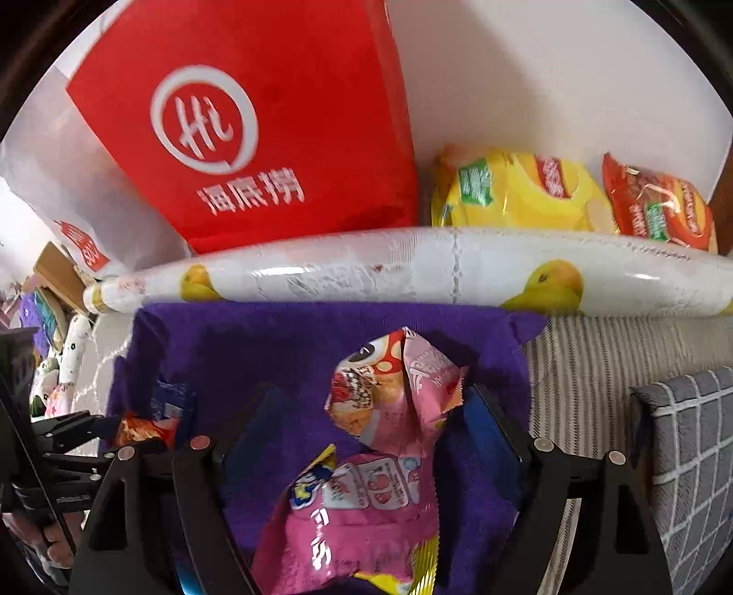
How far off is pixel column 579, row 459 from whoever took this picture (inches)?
Approximately 2.4 in.

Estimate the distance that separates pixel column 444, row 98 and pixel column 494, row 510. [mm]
Approximately 303 mm.

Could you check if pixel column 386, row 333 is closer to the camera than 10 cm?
No.

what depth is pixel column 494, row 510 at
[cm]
Approximately 10.7 cm.

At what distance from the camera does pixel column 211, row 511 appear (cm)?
Approximately 4.5 cm.

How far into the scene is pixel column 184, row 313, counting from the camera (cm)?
Approximately 21.0 cm.

